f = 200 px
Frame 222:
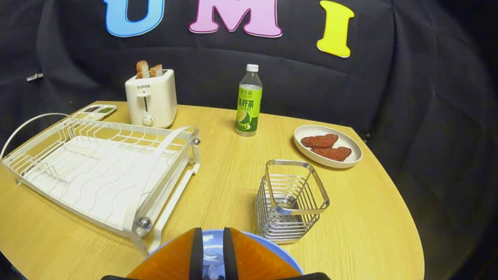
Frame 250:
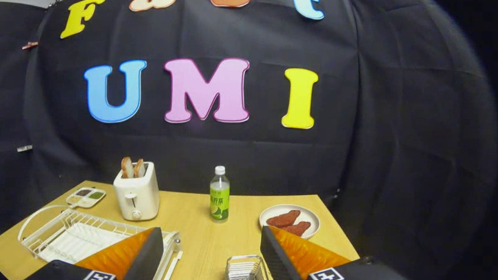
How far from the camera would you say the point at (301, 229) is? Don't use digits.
five hundred thirty-seven millimetres
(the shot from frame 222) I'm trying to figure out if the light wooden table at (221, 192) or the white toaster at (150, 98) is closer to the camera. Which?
the light wooden table
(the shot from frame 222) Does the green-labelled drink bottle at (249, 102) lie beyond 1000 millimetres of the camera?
no
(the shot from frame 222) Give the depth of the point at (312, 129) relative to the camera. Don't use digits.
five hundred eighty-three millimetres
